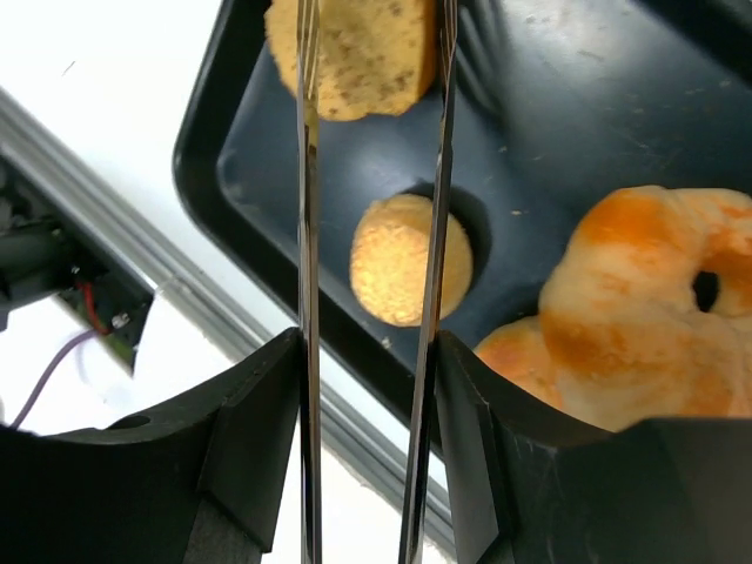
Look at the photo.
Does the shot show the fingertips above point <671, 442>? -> yes
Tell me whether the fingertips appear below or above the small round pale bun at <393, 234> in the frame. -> below
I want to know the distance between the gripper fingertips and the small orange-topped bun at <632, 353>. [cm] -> ~9.1 cm
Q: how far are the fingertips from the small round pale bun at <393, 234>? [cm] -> ~7.6 cm
